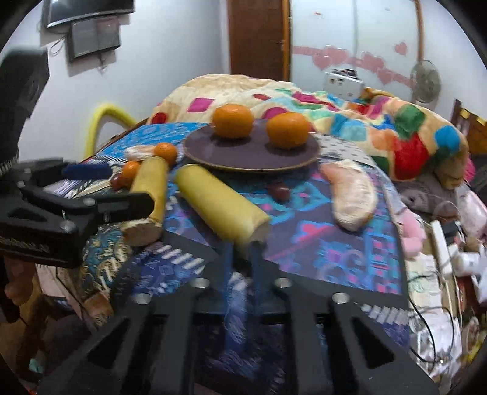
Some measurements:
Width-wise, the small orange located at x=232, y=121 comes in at 6.2 cm.
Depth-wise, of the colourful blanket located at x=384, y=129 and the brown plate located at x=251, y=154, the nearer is the brown plate.
